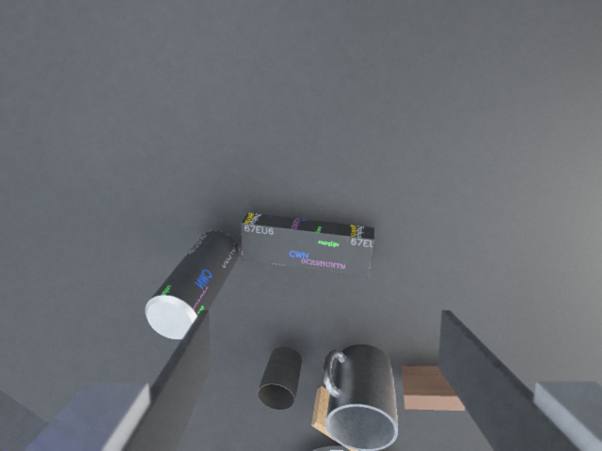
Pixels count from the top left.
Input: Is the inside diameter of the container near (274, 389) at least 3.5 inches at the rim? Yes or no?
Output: no
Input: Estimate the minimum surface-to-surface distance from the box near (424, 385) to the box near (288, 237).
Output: 6.5 inches
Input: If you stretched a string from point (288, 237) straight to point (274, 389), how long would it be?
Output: 9.3 inches
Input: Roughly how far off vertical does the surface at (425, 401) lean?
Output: 90°
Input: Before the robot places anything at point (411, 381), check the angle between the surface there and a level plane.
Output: 90°
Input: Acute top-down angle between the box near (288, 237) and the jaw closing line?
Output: 2°
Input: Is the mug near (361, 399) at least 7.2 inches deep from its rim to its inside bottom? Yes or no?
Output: no
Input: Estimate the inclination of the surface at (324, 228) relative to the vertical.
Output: 1°
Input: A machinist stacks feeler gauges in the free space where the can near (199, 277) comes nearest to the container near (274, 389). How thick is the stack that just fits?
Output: 5.6 inches
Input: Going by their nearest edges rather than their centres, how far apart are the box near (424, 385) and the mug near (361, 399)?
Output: 0.4 inches
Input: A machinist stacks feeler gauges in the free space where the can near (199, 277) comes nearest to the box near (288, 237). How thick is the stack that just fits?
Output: 0.4 inches
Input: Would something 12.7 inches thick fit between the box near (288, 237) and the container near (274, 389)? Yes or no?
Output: no
